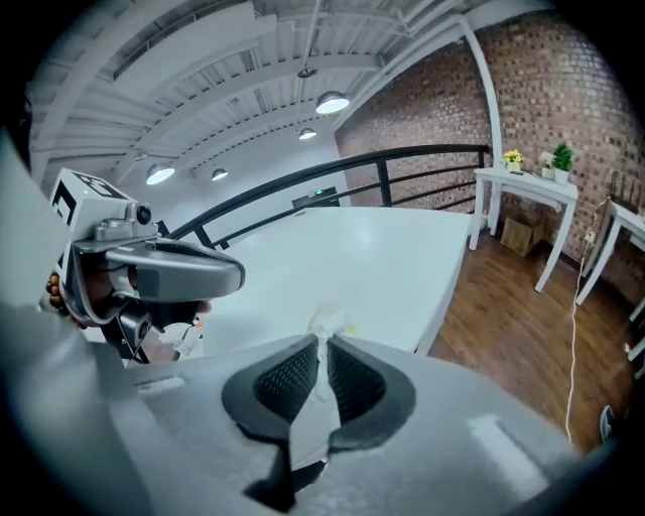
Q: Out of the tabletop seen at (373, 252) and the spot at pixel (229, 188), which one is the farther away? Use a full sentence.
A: Of the tabletop seen at (373, 252) and the spot at pixel (229, 188), the one farther from the camera is the spot at pixel (229, 188).
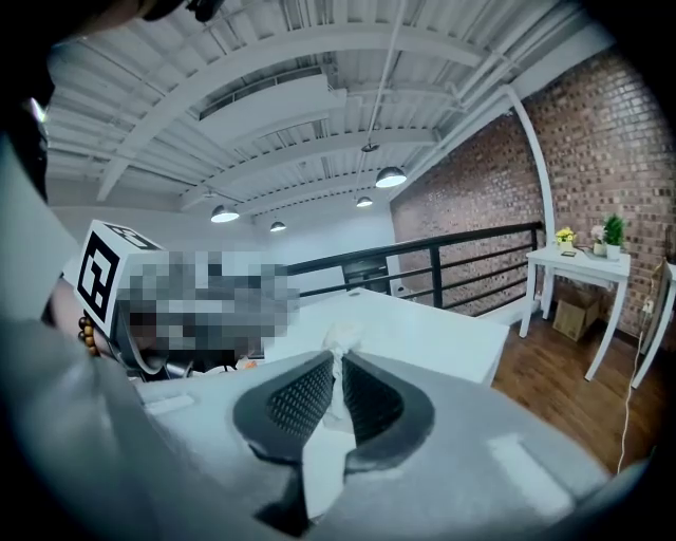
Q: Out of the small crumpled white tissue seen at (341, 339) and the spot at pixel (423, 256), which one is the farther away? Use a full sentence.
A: Of the small crumpled white tissue seen at (341, 339) and the spot at pixel (423, 256), the one farther from the camera is the spot at pixel (423, 256).
